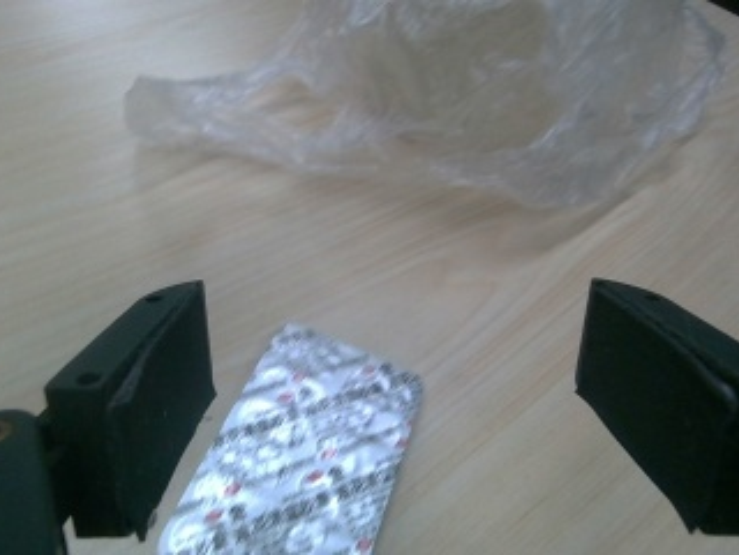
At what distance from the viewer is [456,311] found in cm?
21.4

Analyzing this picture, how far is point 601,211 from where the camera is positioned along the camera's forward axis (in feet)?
0.881

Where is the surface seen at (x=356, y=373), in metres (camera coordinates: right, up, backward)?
(-0.005, -0.034, -0.177)

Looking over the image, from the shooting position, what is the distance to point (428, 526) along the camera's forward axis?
0.528ft

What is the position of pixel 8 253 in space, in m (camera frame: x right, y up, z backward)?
(-0.146, 0.010, -0.194)

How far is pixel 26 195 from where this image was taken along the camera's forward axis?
213 millimetres

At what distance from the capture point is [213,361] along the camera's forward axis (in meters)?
0.182

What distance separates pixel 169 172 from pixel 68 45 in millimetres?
127

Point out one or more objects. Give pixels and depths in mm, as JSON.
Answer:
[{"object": "blister pack", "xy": [303, 461], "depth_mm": 155}]

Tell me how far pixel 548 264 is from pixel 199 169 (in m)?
0.172

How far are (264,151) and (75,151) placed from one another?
3.58 inches

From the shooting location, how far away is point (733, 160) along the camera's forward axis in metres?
0.319

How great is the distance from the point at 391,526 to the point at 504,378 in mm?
72

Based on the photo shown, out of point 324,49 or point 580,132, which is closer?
point 580,132

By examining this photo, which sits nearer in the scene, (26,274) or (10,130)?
(26,274)

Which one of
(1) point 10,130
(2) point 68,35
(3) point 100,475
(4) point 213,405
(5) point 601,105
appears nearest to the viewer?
(3) point 100,475

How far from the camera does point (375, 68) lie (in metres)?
0.197

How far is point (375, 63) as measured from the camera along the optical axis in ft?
0.641
